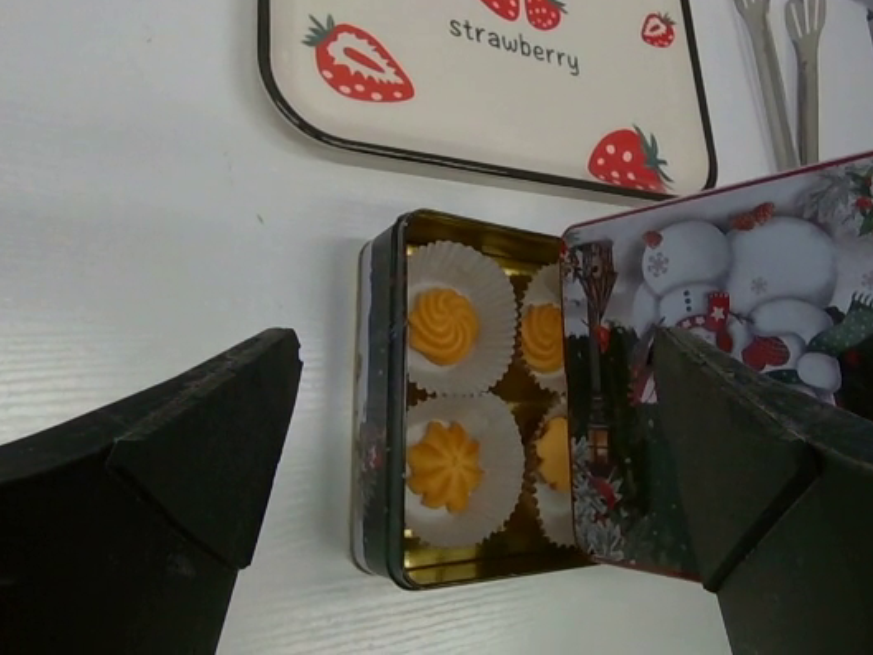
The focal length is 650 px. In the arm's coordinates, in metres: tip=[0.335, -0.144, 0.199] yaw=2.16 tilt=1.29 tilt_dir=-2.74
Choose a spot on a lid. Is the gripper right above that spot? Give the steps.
Lid: pixel (464, 18)
Where the gripper would land: (268, 417)
Offset right in the image ≈ 0.091 m
Offset up in the image ≈ 0.258 m
Image right, in the arm's axes = (cos(yaw), sin(yaw)) = (cos(2.16), sin(2.16)) = (-0.556, 0.831)
Image up, in the arm's axes = (-sin(yaw), cos(yaw)) = (-0.831, -0.556)
Move = offset right × image right + offset up × image up = 0.091 × (-0.556, 0.831) + 0.258 × (-0.831, -0.556) = (-0.265, -0.068) m
New position = tip + move = (0.335, -0.144) + (-0.265, -0.068) = (0.070, -0.212) m
Length of the move = √((-0.265)² + (-0.068)²) = 0.274 m
Lined up (within 0.02 m)? 0.274 ≥ 0.02, so no
